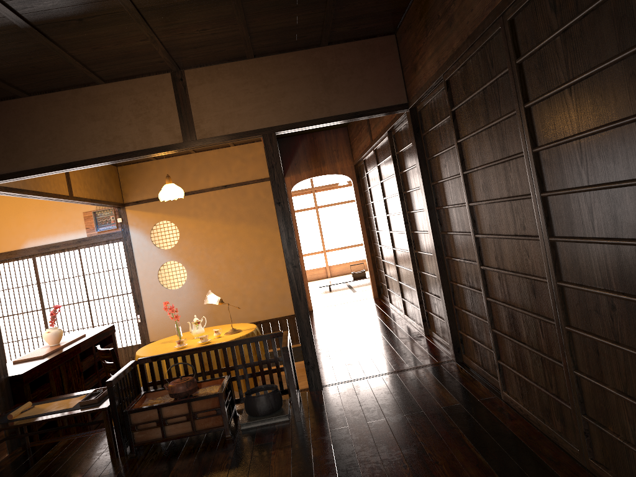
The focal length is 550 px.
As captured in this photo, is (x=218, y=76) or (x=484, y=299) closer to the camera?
(x=484, y=299)

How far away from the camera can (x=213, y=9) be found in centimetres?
323

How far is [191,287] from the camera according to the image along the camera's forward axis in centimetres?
804

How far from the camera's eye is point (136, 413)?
3.54m

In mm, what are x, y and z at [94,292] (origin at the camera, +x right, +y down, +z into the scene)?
(-4425, 1389, 10881)

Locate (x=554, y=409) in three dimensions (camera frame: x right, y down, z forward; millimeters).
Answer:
(1140, 900, 2649)

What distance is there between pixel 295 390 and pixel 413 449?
0.98 m

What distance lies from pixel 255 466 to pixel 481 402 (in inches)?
55.0

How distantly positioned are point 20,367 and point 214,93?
2776mm

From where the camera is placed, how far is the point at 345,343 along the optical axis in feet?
18.5

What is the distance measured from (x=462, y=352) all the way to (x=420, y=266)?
1.18 m

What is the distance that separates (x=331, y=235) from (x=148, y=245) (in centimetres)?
904

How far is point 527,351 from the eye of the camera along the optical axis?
286cm

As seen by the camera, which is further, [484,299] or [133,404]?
[133,404]

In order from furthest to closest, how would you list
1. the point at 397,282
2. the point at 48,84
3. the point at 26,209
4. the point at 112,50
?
the point at 26,209
the point at 397,282
the point at 48,84
the point at 112,50

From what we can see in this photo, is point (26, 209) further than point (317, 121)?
Yes

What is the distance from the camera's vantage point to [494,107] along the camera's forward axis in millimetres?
2709

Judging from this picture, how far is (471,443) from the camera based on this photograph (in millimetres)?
2827

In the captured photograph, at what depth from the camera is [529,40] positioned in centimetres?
223

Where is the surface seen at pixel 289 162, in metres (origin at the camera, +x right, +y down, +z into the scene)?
(-0.43, -0.89, 8.12)

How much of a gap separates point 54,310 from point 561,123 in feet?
16.9

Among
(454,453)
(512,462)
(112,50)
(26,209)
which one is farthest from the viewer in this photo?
(26,209)

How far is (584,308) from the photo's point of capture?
2.18 meters
